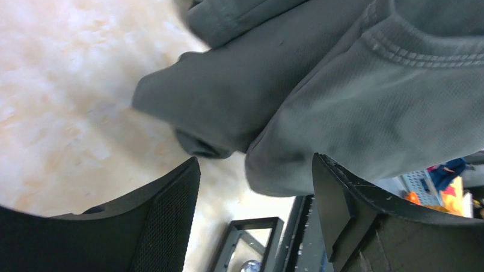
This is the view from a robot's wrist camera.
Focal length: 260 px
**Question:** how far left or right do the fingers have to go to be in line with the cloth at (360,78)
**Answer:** right: 44 millimeters

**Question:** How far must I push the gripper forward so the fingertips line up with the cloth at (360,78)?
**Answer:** about 7 millimeters

